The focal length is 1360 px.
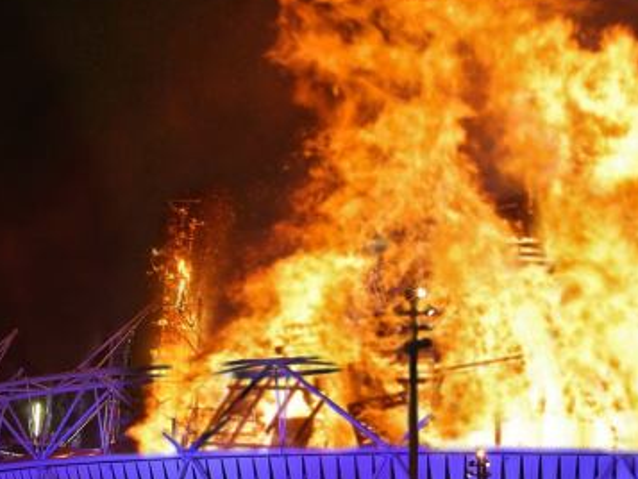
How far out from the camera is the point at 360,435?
7032 cm

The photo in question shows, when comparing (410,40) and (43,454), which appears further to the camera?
(43,454)

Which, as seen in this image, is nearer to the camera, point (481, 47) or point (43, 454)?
point (481, 47)

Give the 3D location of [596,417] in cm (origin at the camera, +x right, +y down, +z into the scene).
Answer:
(1407, 900, 6965)

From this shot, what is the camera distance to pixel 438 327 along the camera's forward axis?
7124 centimetres

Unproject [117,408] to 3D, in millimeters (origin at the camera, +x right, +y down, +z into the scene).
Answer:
(-11250, 9385, 76082)

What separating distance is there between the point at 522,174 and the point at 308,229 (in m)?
12.4

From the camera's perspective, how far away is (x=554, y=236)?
68.2 meters

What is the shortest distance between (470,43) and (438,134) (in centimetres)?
545

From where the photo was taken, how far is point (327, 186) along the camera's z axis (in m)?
71.0

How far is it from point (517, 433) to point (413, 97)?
725 inches

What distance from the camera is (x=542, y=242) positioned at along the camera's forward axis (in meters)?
69.0

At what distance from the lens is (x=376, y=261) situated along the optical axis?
72.1m

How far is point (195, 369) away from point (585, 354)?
2134 cm

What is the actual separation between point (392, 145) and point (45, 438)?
28.5 m

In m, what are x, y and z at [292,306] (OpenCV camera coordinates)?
(-1.47, 3.66, 74.86)

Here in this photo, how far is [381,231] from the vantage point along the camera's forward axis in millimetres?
70659

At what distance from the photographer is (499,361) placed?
225ft

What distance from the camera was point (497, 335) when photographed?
231 feet

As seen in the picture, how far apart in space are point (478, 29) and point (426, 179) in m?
9.21
